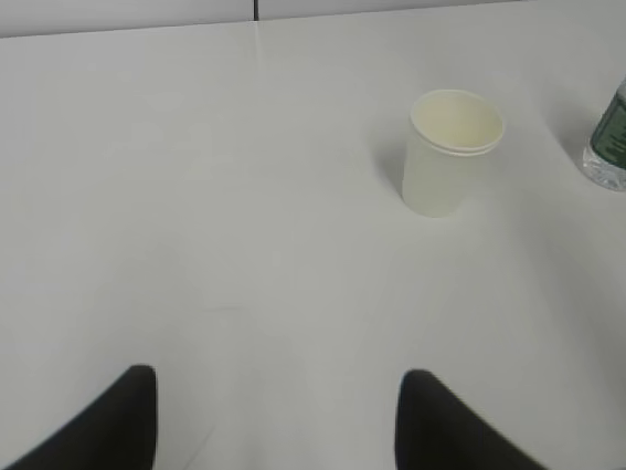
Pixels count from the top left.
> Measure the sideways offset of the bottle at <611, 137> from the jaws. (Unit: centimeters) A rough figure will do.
Right by 26cm.
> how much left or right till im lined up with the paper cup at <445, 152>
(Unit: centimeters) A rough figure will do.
Right by 12cm.
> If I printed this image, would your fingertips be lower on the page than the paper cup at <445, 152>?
Yes.
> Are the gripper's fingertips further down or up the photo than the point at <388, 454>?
Up.
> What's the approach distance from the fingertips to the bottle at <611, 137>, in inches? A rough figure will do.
13in.
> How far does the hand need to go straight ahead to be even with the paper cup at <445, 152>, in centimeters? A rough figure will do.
29cm.
